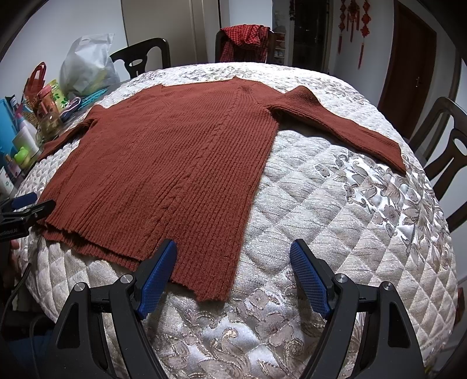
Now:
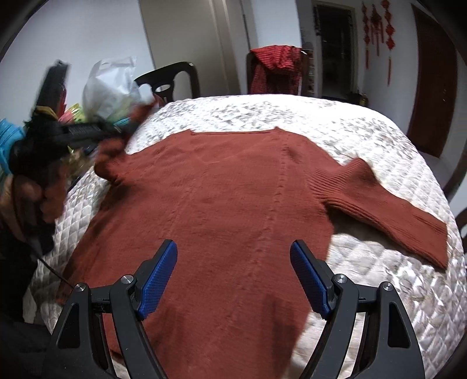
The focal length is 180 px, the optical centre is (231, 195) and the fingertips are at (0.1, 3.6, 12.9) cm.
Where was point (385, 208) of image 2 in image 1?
[329, 120]
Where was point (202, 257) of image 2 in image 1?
[167, 144]
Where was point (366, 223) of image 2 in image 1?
[311, 124]
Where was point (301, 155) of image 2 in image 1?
[253, 89]
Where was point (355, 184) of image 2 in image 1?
[298, 100]
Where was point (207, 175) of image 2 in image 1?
[174, 105]
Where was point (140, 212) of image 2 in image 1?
[117, 132]
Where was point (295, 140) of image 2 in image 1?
[249, 83]
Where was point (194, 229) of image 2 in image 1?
[162, 131]
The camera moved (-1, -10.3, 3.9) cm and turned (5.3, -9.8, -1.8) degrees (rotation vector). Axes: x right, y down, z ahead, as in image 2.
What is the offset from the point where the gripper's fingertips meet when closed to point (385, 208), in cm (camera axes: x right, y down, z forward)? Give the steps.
Same point in image 1: (329, 120)
Lens distortion: too large to triangulate
Depth by eye ≈ 15.9 cm
Right of the camera ≈ 18.6 cm
Down from the camera ≈ 1.5 cm
From the fingertips = (right, down, depth) − fingertips = (18.6, 1.5, 15.9) − (0.1, 3.6, 12.9) = (18.5, -2.1, 3.0) cm
Between the fingers? no
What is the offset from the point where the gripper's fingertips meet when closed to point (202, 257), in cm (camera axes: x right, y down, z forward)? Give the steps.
Same point in image 1: (167, 144)
Lens distortion: too large to triangulate
Depth by eye ≈ 16.7 cm
Right of the camera ≈ -2.9 cm
Down from the camera ≈ 6.0 cm
From the fingertips = (right, down, depth) − fingertips = (-2.9, 6.0, 16.7) − (0.1, 3.6, 12.9) = (-3.0, 2.4, 3.8) cm
Between the fingers? no
